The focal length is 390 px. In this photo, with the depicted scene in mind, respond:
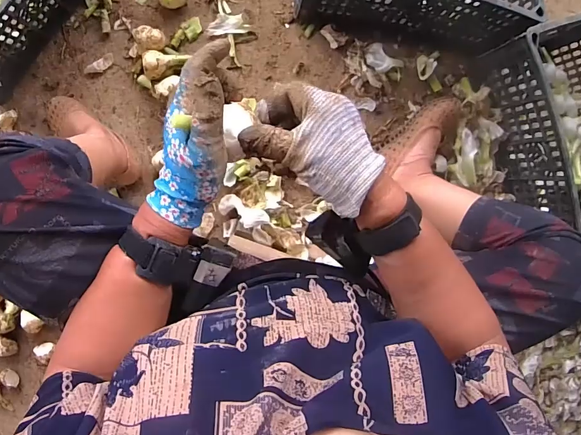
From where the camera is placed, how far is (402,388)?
0.232 metres

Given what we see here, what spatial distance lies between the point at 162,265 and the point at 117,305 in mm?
52

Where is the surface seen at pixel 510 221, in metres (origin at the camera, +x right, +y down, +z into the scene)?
(0.328, 0.011, 0.506)

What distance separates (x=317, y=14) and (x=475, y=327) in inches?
23.04

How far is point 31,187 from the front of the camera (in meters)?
0.279

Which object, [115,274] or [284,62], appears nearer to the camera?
[115,274]

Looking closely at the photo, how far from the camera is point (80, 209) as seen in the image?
321 millimetres

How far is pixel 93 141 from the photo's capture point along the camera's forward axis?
1.731ft

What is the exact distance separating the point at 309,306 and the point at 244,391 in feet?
0.348

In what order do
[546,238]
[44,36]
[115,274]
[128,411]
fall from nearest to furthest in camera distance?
[128,411], [115,274], [546,238], [44,36]

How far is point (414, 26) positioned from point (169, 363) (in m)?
0.699

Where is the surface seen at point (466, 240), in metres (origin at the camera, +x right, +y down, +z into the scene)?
(0.275, 0.038, 0.556)

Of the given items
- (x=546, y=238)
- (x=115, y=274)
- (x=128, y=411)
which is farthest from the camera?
(x=546, y=238)

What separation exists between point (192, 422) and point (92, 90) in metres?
0.651

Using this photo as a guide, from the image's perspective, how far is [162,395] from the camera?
21.5 cm

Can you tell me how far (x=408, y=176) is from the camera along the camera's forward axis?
63.2 cm

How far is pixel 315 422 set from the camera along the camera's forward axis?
20.8cm

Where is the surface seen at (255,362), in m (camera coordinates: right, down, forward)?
(-0.021, 0.100, 0.256)

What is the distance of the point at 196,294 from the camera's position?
34.5cm

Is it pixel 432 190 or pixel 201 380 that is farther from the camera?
pixel 432 190

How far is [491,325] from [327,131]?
0.245 metres

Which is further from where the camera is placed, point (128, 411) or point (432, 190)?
point (432, 190)

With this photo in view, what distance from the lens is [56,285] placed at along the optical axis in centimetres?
28.8
